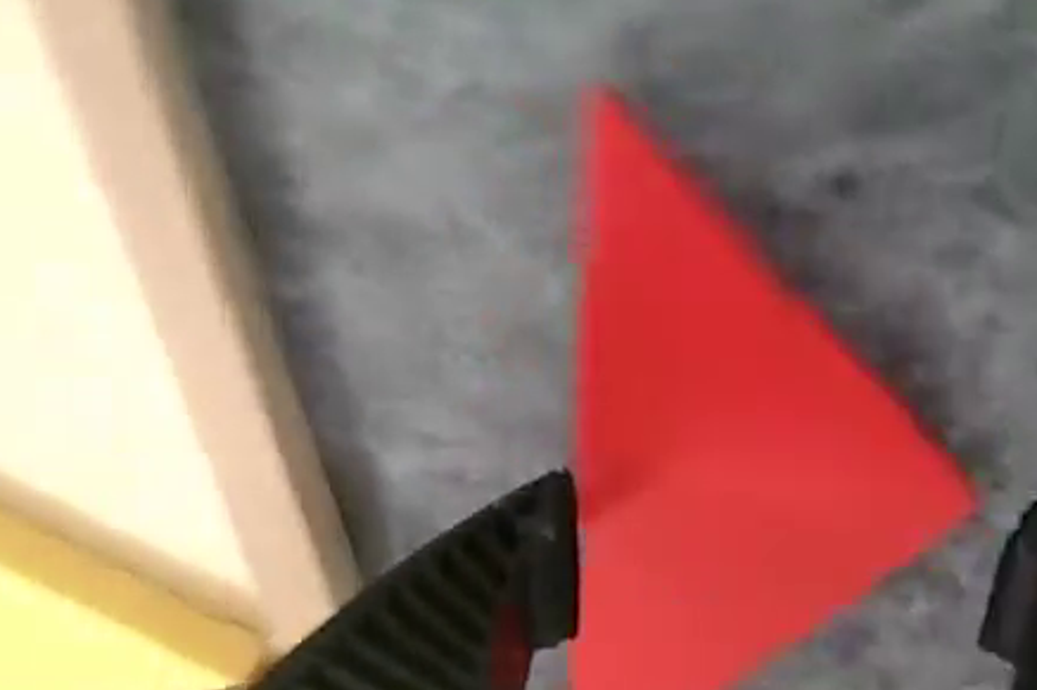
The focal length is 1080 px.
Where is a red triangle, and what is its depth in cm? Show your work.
Pixel: (755, 480)
Edge pixels: (576, 438), (930, 444)
Apparent span = √((930 − 576)² + (444 − 438)²) = 354 px
Actual span ≈ 4.3 cm
Distance = focal length × actual span ÷ apparent span = 1080 × 4.3 ÷ 354 = 13.1 cm
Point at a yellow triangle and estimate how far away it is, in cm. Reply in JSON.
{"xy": [13, 624], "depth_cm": 13.9}
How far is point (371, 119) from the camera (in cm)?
12.3
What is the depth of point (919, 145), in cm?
12.1
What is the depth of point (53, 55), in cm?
11.2
